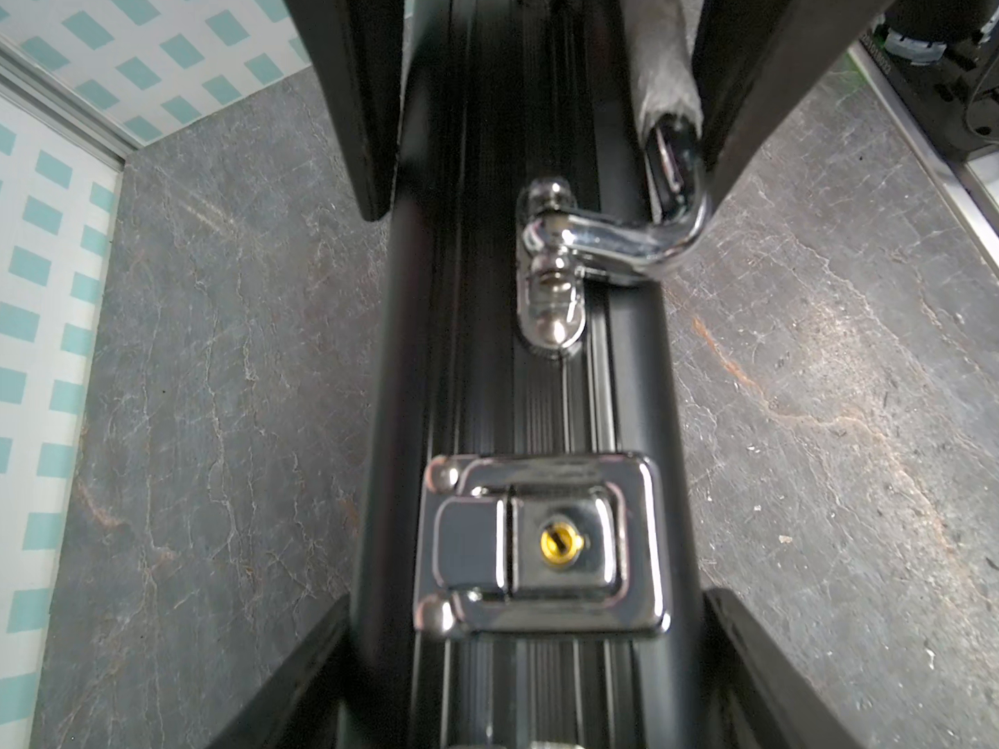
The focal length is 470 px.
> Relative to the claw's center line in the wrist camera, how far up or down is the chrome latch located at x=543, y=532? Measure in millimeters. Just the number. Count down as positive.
-33
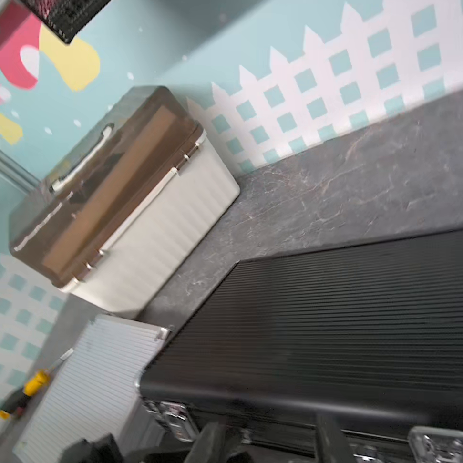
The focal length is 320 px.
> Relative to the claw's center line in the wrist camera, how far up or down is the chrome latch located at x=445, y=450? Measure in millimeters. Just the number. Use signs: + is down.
+62
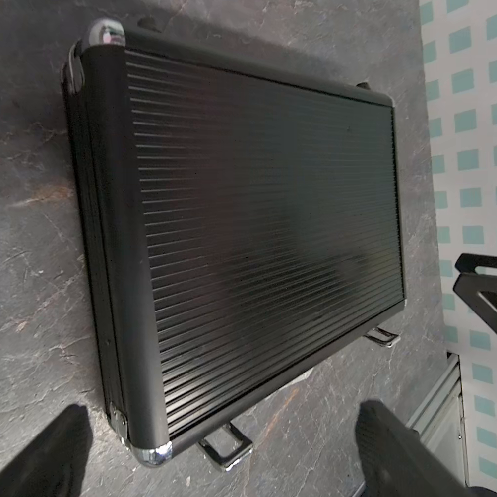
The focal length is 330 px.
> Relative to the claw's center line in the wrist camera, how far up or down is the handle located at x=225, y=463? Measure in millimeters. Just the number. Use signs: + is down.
+100
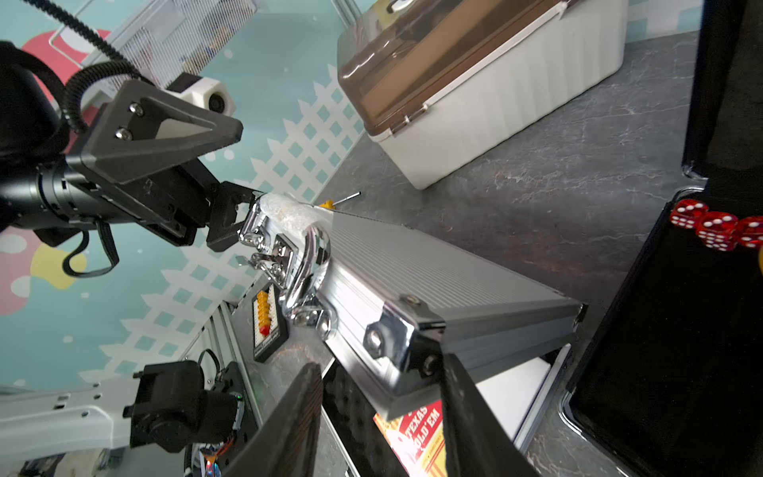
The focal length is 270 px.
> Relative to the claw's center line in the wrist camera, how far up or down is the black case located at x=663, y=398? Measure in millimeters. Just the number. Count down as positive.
+87
